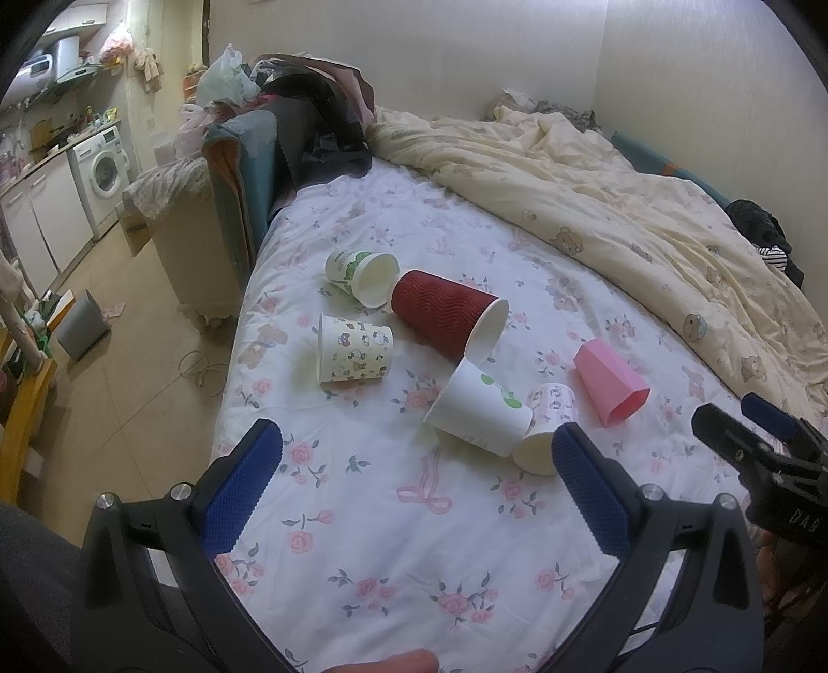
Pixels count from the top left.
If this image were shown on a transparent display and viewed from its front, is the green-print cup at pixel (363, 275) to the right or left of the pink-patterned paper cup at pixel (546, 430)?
left

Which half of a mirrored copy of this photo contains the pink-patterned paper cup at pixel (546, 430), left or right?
left

